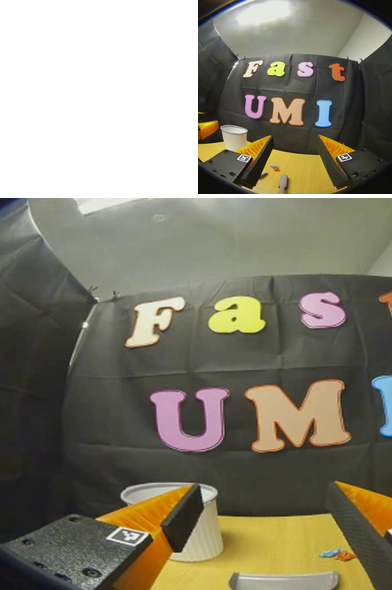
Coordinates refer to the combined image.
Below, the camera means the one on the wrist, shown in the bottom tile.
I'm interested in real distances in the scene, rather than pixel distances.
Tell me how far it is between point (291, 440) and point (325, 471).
15.2 cm

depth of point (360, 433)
60.6 cm

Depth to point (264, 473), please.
67.4 cm

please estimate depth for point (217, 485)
71.1 cm

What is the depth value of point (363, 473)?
58.1 cm

